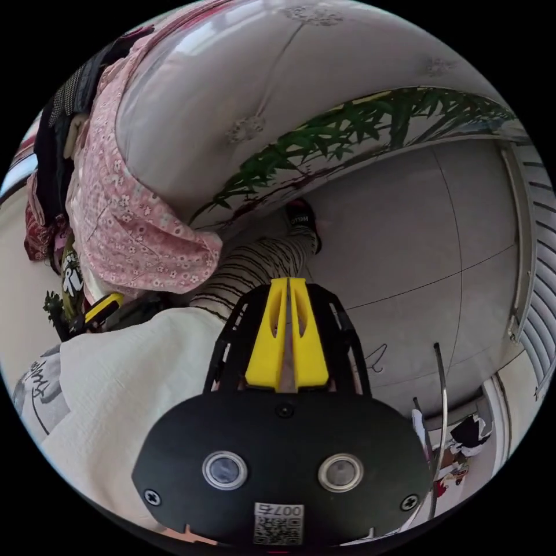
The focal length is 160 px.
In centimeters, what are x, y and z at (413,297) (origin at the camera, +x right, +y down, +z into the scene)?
(66.2, 7.1, 63.4)

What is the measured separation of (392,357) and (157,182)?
1.138m

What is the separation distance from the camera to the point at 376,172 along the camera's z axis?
1.783ft

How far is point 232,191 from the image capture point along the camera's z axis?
216 mm

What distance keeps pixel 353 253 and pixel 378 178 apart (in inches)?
14.66

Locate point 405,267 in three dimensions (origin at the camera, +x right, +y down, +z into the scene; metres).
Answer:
(0.587, -0.072, 0.617)

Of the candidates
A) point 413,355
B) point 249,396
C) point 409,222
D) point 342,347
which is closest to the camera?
point 249,396

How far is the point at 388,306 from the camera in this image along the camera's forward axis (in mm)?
697

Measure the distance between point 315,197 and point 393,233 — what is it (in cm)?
39.4

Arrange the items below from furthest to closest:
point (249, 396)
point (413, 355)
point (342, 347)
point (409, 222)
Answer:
point (413, 355) → point (409, 222) → point (342, 347) → point (249, 396)

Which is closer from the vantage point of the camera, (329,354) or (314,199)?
(329,354)

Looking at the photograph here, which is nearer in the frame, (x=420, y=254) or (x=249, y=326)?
(x=249, y=326)

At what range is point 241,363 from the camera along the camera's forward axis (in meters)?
0.064

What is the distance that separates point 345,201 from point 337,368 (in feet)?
2.477

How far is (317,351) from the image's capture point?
2.67 inches

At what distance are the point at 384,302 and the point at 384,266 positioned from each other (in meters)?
0.181

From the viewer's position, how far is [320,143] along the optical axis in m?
0.163

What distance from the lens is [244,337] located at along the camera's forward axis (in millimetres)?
75

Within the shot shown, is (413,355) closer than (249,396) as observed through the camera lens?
No

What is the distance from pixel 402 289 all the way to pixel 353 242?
1.110 ft

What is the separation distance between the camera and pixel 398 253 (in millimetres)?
615

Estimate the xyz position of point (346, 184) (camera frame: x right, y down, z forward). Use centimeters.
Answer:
(30.2, -44.1, 61.4)

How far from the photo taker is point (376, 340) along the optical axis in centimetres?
76.8
